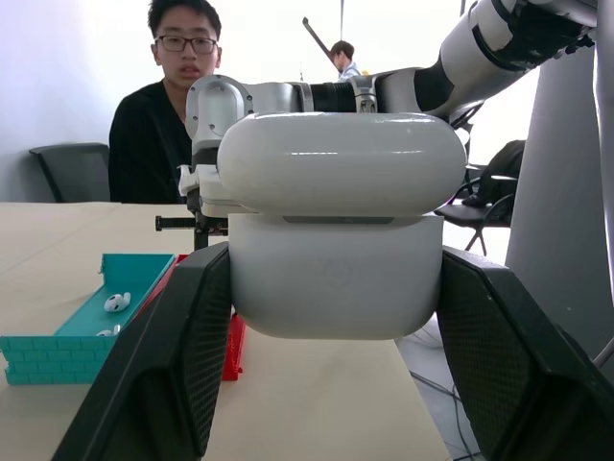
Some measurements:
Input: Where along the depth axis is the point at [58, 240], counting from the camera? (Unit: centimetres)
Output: It's roughly 60.7 cm from the lens.
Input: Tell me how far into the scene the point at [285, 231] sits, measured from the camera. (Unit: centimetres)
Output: Maybe 8.4 cm.
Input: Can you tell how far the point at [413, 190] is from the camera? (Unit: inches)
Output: It's 3.0 in away.
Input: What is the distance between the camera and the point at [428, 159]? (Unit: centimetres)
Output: Roughly 7.5 cm.
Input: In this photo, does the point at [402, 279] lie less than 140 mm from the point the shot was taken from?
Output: Yes
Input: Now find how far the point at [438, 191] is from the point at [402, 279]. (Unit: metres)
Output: That's roughly 0.021 m.
